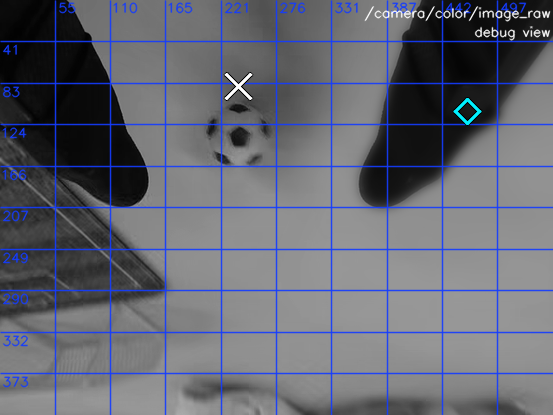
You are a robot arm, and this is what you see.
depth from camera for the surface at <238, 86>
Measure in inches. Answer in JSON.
{"estimate_in": 4}
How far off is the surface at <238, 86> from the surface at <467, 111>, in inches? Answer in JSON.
{"estimate_in": 3}
